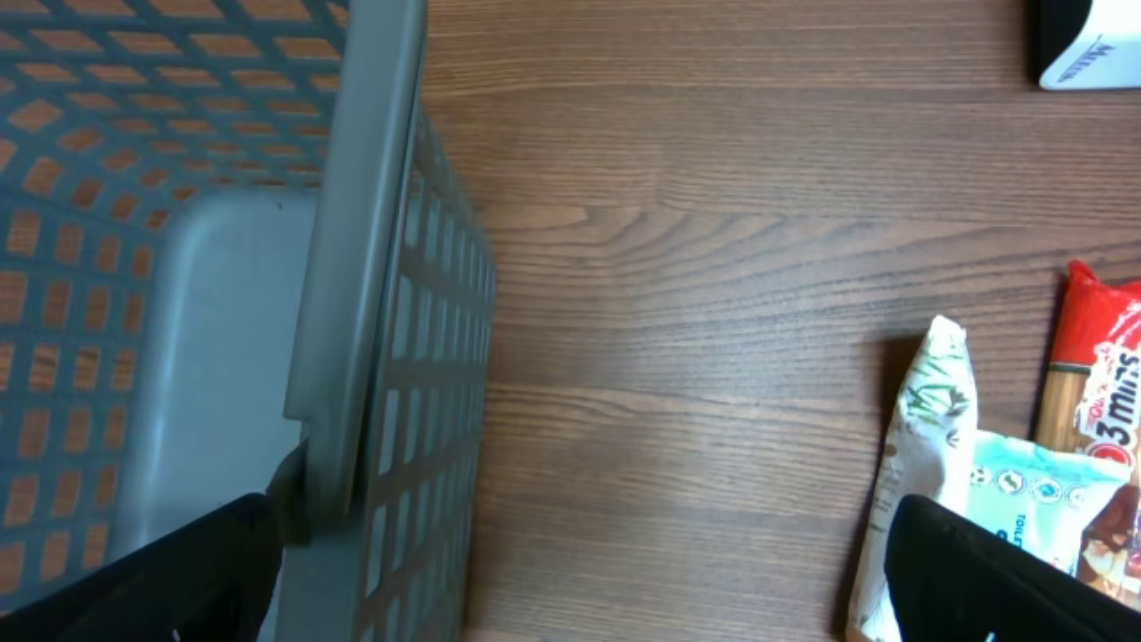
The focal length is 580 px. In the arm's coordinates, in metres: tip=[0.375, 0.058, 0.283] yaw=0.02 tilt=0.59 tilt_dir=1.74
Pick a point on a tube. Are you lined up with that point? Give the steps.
Tube: at (917, 466)
Spot straight below the gripper: (611, 428)
Gap right in the image ≈ 0.175 m
Gap up in the image ≈ -0.017 m
Image right, in the arm's axes = (cos(yaw), sin(yaw)) = (cos(0.02), sin(0.02)) = (1.000, 0.020)
Image up, in the arm's axes = (-sin(yaw), cos(yaw)) = (-0.020, 1.000)
Move = gap right × image right + gap up × image up = 0.175 × (1.000, 0.020) + (-0.017) × (-0.020, 1.000) = (0.175, -0.014) m
Target = tip + move = (0.375, 0.058) + (0.175, -0.014) = (0.550, 0.044) m
Distance to move = √(0.175² + (-0.014)²) = 0.176 m
Lined up (within 0.02 m)? 0.176 ≥ 0.02, so no
